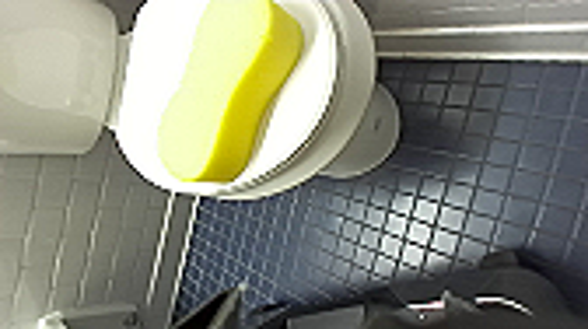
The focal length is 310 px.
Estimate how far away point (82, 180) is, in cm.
83.6
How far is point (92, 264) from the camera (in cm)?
91.4
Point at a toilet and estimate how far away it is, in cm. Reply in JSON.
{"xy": [110, 71], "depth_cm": 63.4}
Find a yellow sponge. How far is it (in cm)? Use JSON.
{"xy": [246, 40], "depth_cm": 32.6}
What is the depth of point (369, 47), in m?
0.379
